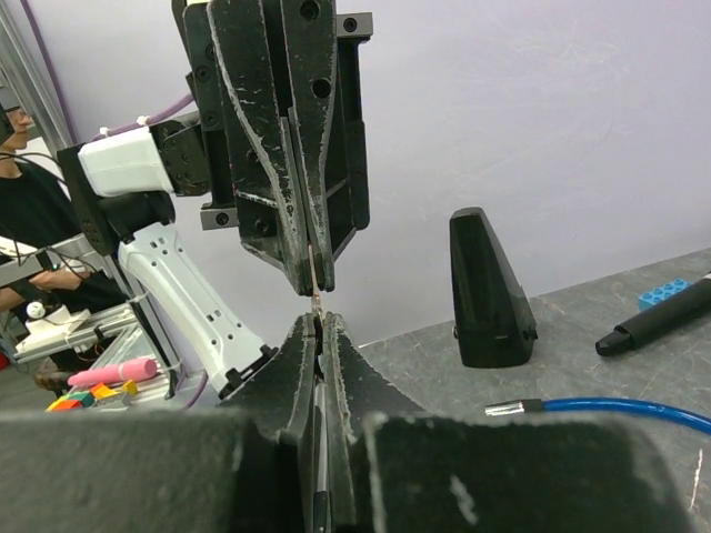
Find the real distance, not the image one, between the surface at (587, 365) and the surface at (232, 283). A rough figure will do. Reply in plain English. Straight-line distance, the surface at (587, 365) to the surface at (232, 283): 548 mm.
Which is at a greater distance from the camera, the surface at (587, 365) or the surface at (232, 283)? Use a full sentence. Between the surface at (587, 365) and the surface at (232, 283), the one lying at greater depth is the surface at (232, 283).
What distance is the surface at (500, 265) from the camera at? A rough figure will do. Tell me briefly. The camera depth at the surface at (500, 265) is 601 mm.
